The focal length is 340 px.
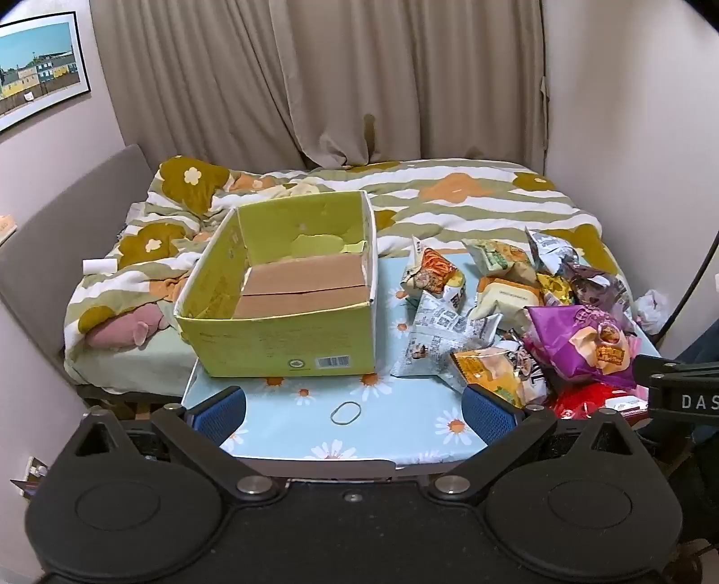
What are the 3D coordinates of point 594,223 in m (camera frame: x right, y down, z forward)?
(0.806, -0.295, 0.881)

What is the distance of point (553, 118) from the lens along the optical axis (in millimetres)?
1200

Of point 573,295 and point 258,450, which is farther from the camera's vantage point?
point 573,295

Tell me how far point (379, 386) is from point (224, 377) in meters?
0.217

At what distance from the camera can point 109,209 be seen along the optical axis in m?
1.145

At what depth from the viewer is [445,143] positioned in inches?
58.54

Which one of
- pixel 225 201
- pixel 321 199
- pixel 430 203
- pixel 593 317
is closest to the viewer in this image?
pixel 593 317

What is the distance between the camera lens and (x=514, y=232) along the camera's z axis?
95.2 centimetres

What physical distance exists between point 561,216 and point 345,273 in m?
0.874

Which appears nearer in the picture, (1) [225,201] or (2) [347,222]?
(2) [347,222]

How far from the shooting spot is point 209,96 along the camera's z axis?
127.2 cm

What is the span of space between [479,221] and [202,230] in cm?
103.8

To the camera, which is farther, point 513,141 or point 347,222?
point 513,141

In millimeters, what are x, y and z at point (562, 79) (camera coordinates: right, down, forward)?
(936, -1045, 1006)

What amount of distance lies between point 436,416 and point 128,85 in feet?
6.386

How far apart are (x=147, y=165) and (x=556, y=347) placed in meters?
1.931

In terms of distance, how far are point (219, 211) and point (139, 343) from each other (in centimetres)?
64.6

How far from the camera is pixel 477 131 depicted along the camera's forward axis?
1.392 meters

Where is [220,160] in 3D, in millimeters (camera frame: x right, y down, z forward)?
(-700, -798, 1540)

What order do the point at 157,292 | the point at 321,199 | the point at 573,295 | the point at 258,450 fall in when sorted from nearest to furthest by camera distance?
the point at 258,450 < the point at 573,295 < the point at 321,199 < the point at 157,292

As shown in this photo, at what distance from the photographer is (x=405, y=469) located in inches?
13.32

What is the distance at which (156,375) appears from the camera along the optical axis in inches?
34.35

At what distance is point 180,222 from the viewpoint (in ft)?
3.823
